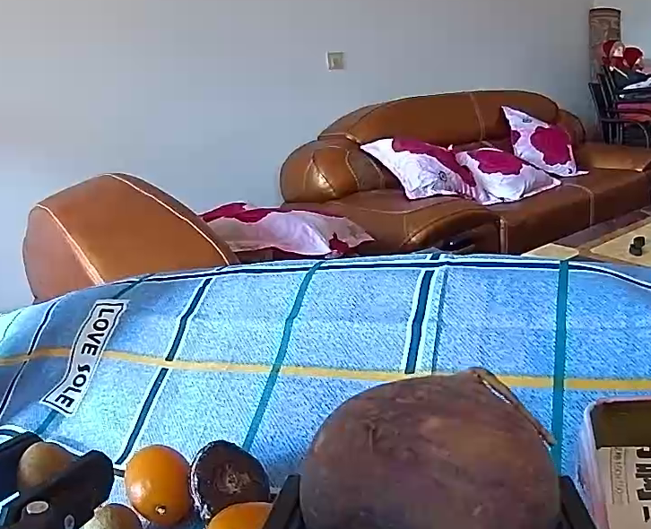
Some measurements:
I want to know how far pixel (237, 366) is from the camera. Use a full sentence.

The depth of pixel (237, 366) is 31.9 cm.

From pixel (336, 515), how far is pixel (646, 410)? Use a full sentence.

Measured point to point, pixel (336, 515) and pixel (646, 410) are 16.8 cm apart.

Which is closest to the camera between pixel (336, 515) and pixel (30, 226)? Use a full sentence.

Looking at pixel (336, 515) and pixel (30, 226), what sits nearer the lens is pixel (336, 515).

